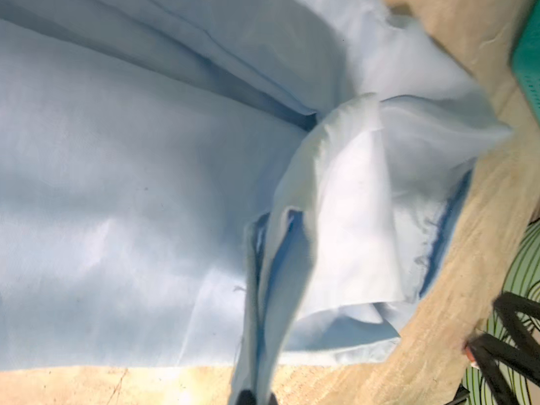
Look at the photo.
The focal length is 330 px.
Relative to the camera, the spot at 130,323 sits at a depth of 17.9 cm.
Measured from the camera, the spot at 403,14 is 27.3 cm away.
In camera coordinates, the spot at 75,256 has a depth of 15.7 cm.
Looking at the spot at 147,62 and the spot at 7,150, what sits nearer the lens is the spot at 7,150.
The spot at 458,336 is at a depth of 58.6 cm.
